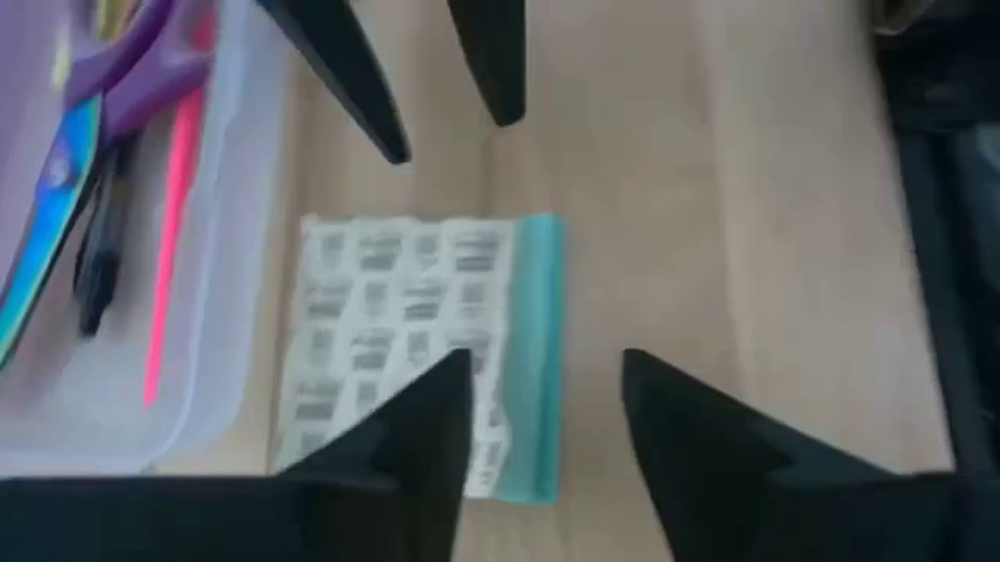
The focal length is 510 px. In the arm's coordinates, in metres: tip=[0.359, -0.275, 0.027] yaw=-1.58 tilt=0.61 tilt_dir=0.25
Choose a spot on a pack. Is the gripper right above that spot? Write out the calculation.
Pack: pixel (417, 352)
Going straight down, the gripper lands at: (562, 382)
Gap right in the image ≈ -0.043 m
Gap up in the image ≈ 0.010 m
Image right, in the arm's axes = (cos(yaw), sin(yaw)) = (cos(-1.58), sin(-1.58)) = (-0.009, -1.000)
Image up, in the arm's axes = (-sin(yaw), cos(yaw)) = (1.000, -0.009)
Move = gap right × image right + gap up × image up = -0.043 × (-0.009, -1.000) + 0.010 × (1.000, -0.009) = (0.010, 0.043) m
Goal = tip + move = (0.359, -0.275) + (0.010, 0.043) = (0.369, -0.232) m
Distance to move = √(0.010² + 0.043²) = 0.044 m
Lined up (within 0.02 m)? 0.044 ≥ 0.02, so no
